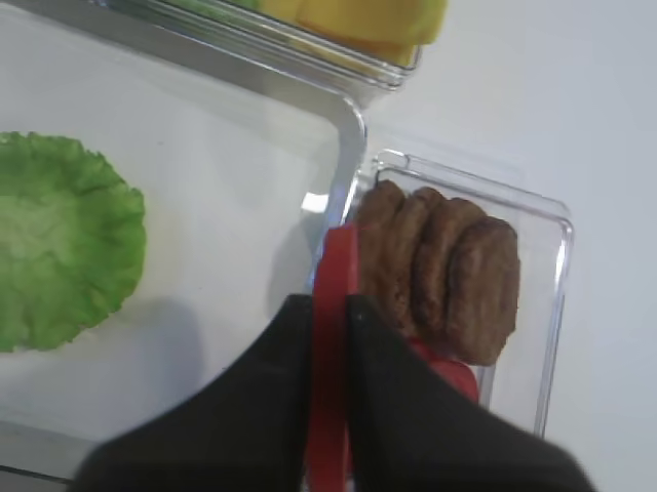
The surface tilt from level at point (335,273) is 43 deg.
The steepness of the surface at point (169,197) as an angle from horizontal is 1 deg.
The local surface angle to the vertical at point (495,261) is 50 deg.
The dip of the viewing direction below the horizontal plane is 76 deg.
